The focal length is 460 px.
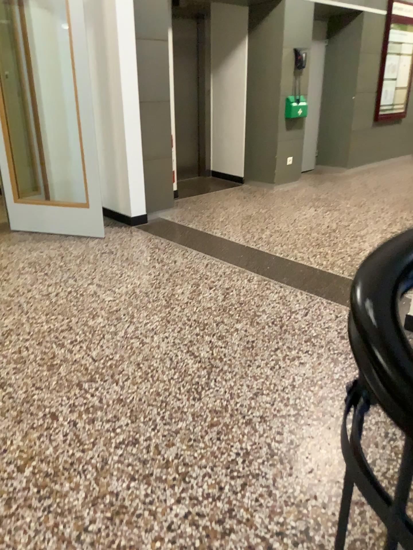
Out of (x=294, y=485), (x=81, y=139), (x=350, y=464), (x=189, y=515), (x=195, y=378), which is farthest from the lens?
(x=81, y=139)

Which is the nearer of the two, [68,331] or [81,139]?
[68,331]

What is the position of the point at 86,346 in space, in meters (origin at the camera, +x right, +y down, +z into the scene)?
(-0.62, 0.40, 2.38)

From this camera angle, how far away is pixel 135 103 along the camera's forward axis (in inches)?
159

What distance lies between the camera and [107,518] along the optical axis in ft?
4.71

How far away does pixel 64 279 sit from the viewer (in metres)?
3.17

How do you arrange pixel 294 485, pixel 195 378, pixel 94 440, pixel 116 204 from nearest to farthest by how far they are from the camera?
pixel 294 485 → pixel 94 440 → pixel 195 378 → pixel 116 204

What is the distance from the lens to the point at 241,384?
2062 mm

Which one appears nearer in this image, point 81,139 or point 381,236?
point 81,139

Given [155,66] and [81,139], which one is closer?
[81,139]

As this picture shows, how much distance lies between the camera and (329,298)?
286cm

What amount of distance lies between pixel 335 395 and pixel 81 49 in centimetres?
308

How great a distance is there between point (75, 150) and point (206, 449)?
9.16 feet

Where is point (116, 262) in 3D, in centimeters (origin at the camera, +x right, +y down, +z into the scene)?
(-68, -5, 347)

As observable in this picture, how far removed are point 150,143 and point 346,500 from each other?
12.9ft

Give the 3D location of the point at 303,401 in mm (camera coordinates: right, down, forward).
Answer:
(416, 566, 1942)

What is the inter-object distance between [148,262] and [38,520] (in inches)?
86.9

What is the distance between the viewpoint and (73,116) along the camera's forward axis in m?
3.58

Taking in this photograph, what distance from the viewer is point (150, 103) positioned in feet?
13.6

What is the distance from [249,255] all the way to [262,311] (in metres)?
0.94

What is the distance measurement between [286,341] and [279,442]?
0.74m

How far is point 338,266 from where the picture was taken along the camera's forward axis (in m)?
3.32

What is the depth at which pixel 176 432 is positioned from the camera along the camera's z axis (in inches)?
70.5
